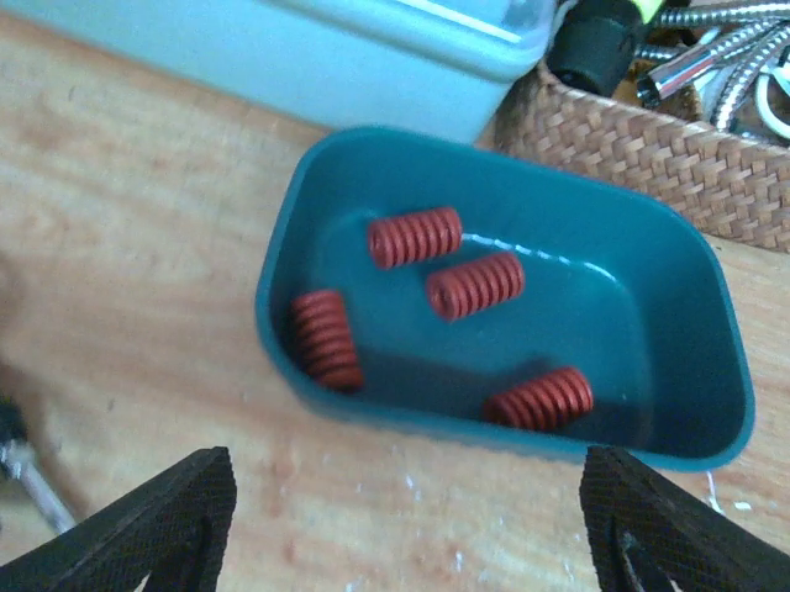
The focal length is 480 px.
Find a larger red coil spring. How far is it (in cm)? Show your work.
Pixel: (319, 320)
Edges: (299, 350), (351, 336)
Size in pixels = √((351 - 299)² + (350 - 336)²) = 54 px
Real size ≈ 2.7 cm
Depth = focal length × real size / size in pixels = 480 × 2.7 / 54 = 24.0 cm
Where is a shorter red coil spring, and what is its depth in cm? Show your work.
Pixel: (421, 234)
Edges: (368, 247), (461, 228)
Size in pixels = √((461 - 368)² + (247 - 228)²) = 95 px
Real size ≈ 5.8 cm
Depth = focal length × real size / size in pixels = 480 × 5.8 / 95 = 29.3 cm
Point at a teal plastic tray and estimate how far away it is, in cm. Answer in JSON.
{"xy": [623, 302], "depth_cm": 32.5}
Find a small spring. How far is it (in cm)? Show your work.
Pixel: (464, 289)
Edges: (429, 301), (522, 267)
Size in pixels = √((522 - 429)² + (301 - 267)²) = 99 px
Real size ≈ 5.9 cm
Depth = focal length × real size / size in pixels = 480 × 5.9 / 99 = 28.6 cm
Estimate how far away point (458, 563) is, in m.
0.23
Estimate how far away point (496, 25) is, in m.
0.24
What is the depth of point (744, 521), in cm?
27.4
